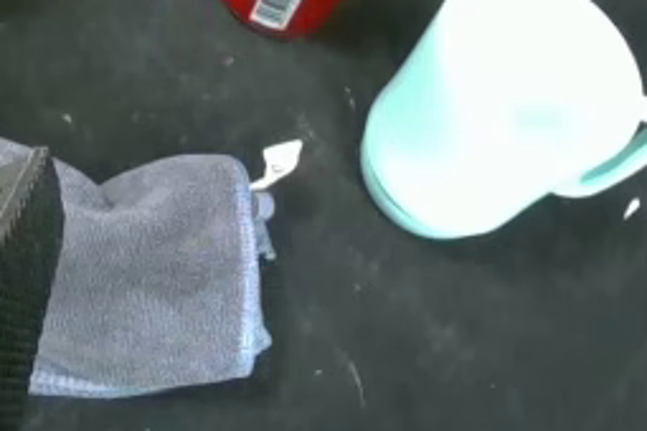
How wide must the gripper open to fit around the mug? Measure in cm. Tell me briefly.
Around 7.6 cm across.
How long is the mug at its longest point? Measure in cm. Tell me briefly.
11.2 cm end to end.
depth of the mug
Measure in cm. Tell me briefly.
Roughly 28.1 cm.
